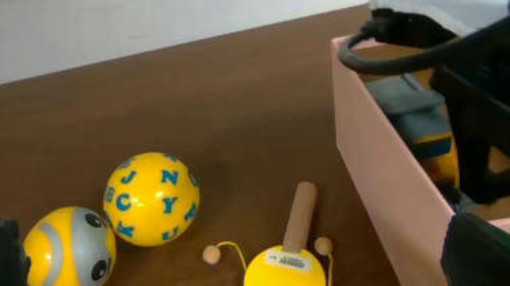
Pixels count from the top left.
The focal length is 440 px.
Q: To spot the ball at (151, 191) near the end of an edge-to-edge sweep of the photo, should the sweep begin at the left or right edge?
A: right
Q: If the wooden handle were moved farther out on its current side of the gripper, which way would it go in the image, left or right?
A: right
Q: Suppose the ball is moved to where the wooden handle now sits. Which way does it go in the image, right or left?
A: right
